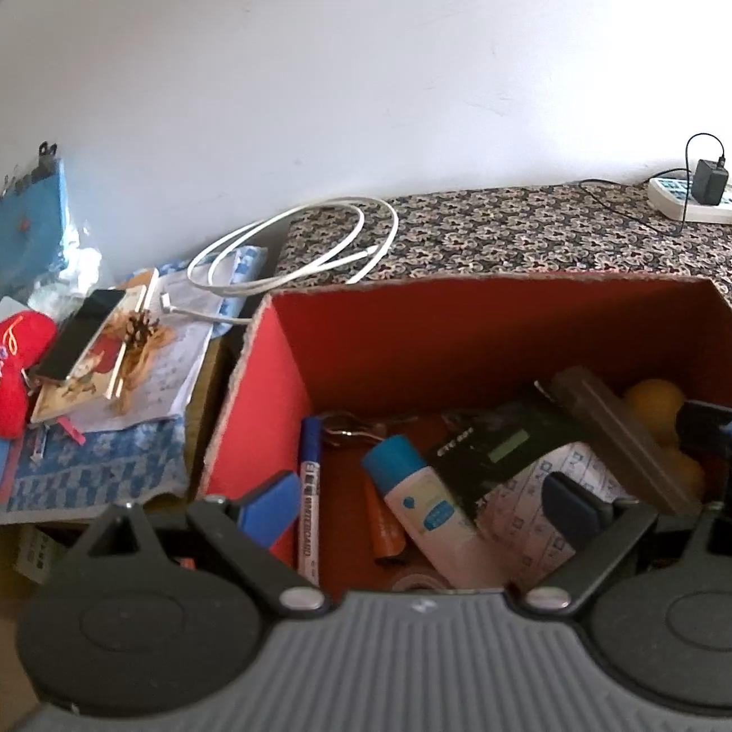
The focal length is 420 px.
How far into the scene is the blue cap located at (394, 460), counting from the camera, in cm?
About 25.9 centimeters.
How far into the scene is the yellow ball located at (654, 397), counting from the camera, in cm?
About 25.3 centimeters.
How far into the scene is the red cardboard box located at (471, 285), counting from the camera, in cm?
About 23.0 centimeters.
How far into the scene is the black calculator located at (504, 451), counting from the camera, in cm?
About 25.1 centimeters.
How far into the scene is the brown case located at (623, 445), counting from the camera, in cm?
About 23.2 centimeters.
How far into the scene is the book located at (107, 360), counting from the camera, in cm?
About 37.2 centimeters.
